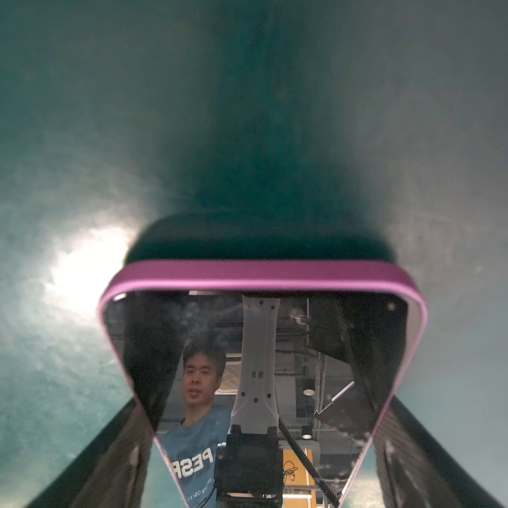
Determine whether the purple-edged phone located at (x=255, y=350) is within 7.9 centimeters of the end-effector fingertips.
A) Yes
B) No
A) Yes
